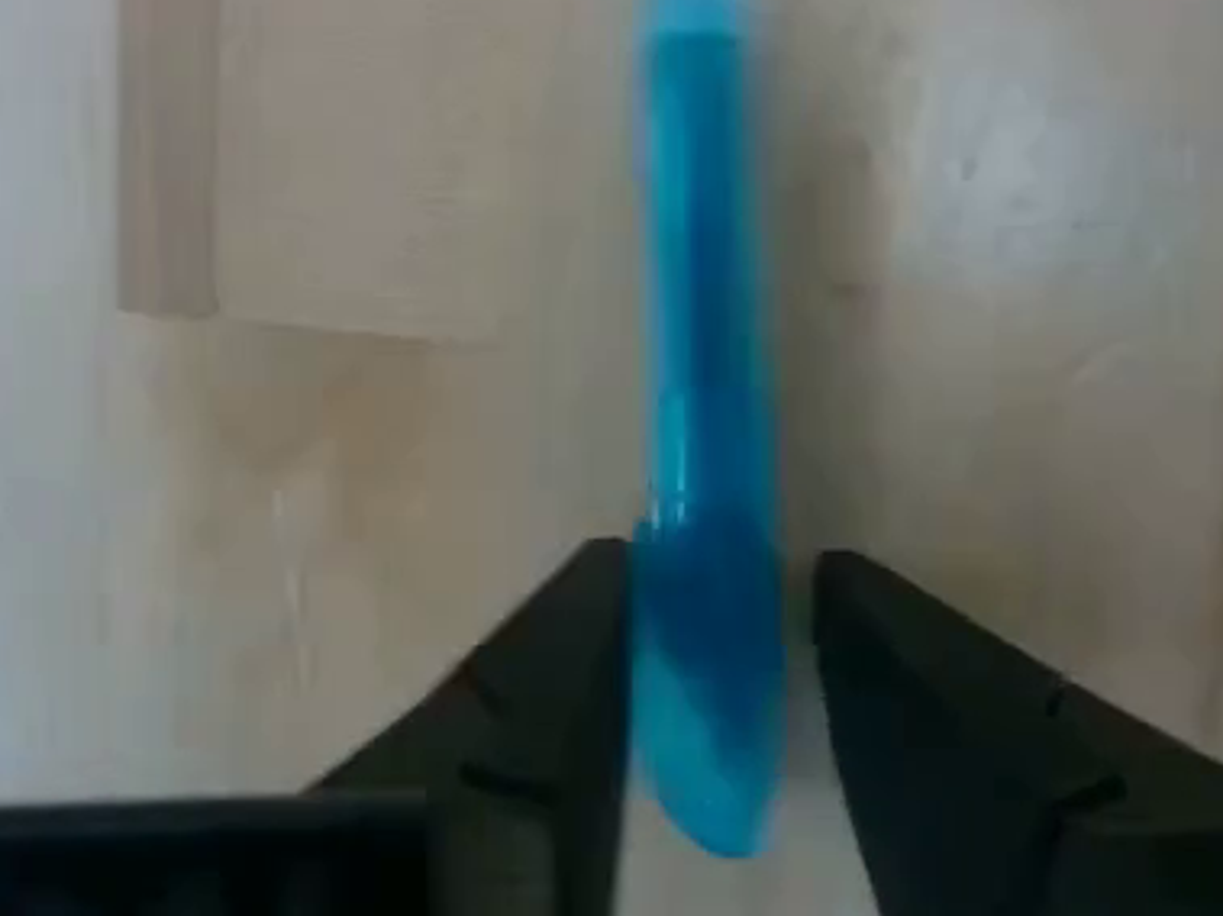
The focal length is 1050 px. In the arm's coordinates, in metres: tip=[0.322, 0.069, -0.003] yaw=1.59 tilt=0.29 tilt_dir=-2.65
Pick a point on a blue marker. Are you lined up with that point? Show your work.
Blue marker: at (695, 401)
Spot straight below the gripper: (738, 591)
Gap right in the image ~ -0.003 m
Gap up in the image ~ 0.021 m
Image right, in the arm's axes = (cos(yaw), sin(yaw)) = (cos(1.59), sin(1.59)) = (-0.019, 1.000)
Image up, in the arm's axes = (-sin(yaw), cos(yaw)) = (-1.000, -0.019)
Move = gap right * image right + gap up * image up = -0.003 * (-0.019, 1.000) + 0.021 * (-1.000, -0.019) = (-0.021, -0.003) m
Target = tip + move = (0.322, 0.069) + (-0.021, -0.003) = (0.301, 0.066) m
Length of the move = sqrt((-0.021)**2 + (-0.003)**2) = 0.021 m
Lined up (within 0.02 m)? 0.021 >= 0.02, so no
